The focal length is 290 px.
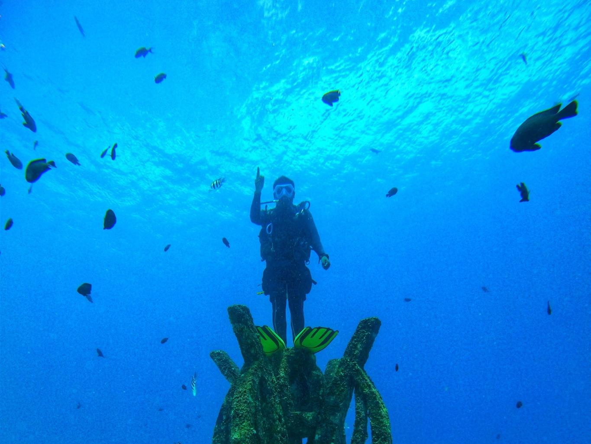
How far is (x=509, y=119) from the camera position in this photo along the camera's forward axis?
2278cm

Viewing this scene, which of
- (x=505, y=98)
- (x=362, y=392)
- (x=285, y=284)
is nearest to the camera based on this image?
(x=362, y=392)

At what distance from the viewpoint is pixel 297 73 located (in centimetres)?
1730

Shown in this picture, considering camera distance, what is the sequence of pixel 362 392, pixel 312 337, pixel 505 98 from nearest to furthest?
pixel 362 392 → pixel 312 337 → pixel 505 98

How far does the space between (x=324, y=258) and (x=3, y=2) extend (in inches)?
837

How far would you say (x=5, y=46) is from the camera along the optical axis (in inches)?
661

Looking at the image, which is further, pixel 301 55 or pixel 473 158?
pixel 473 158

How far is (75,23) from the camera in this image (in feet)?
50.8

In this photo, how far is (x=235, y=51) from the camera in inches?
656

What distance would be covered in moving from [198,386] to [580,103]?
227 feet

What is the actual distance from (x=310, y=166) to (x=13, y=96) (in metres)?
21.2

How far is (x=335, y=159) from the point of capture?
24453mm

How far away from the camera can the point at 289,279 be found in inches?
243

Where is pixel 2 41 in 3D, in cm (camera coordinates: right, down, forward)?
(-1699, -1044, 1658)

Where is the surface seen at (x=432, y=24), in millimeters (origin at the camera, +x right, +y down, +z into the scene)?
(7463, -10724, 15531)

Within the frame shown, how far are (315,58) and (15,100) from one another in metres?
18.5

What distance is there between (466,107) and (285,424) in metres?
24.7

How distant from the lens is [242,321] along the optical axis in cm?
230

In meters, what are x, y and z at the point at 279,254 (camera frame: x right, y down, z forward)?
(-0.36, 0.73, 6.49)

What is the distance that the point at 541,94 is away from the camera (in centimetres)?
2070

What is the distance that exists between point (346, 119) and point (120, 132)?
1674 centimetres

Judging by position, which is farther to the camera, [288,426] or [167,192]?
[167,192]

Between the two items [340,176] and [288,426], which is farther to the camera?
[340,176]
